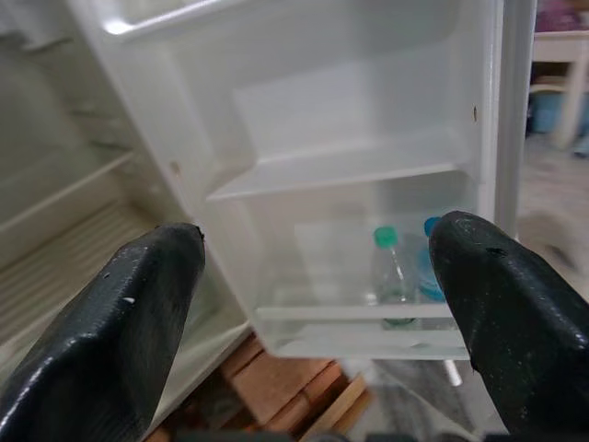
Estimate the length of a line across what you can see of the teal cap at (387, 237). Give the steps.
Real size: about 3.1 cm
Edges: (374, 237), (397, 237)
Apparent size = 397 - 374 = 23 px
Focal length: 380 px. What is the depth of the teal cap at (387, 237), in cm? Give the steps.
Distance = focal length * real size / apparent size = 380 * 3.1 / 23 = 51.2 cm
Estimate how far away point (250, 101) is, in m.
0.45
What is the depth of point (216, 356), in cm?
76.2
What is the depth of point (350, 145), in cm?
46.1
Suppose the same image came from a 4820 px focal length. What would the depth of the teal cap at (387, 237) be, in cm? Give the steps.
Distance = focal length * real size / apparent size = 4820 * 3.1 / 23 = 649.7 cm
